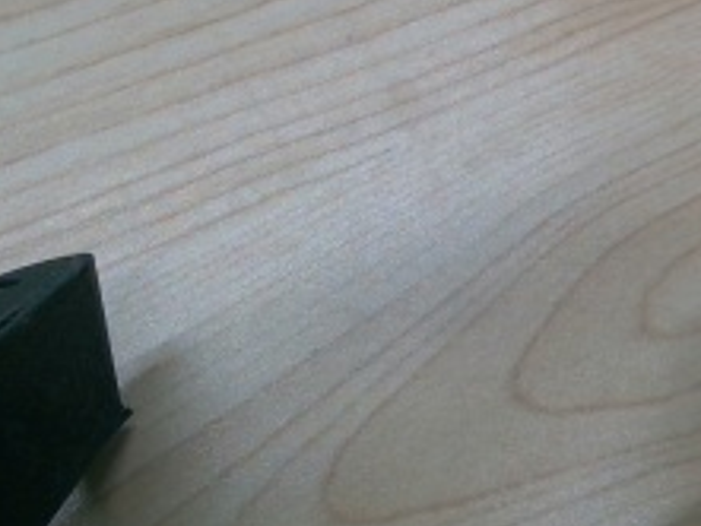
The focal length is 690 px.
dist the spot at pixel column 534, row 188 to the spot at pixel column 258, row 404 (cm) ... 5.7
sensor-to-spot at pixel column 534, row 188 distance (cm) ... 11.5
the spot at pixel column 258, row 404 z distance from camera (cm) ... 10.4
the spot at pixel column 118, row 353 depth from viewpoint (cm) ... 10.9
